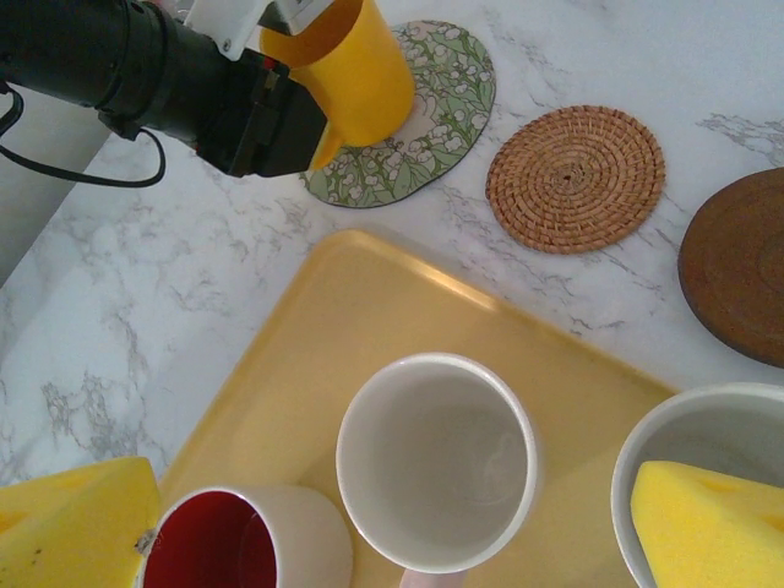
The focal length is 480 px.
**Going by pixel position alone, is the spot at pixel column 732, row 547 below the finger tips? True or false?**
true

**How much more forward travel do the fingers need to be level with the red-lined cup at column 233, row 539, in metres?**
0.136 m

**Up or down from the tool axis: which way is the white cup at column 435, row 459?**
down

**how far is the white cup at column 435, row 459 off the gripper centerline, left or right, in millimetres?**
right by 22 mm

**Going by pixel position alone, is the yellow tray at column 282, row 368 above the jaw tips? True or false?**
true

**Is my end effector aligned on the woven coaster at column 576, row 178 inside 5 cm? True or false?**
false

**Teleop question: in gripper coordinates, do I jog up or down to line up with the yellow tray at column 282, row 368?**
down

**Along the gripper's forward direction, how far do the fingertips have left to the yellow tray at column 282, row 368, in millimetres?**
224 mm

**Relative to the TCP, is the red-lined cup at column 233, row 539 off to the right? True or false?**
false

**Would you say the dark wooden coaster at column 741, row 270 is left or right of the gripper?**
right

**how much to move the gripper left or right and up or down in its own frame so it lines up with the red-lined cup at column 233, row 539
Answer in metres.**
left by 0.100 m, down by 0.187 m

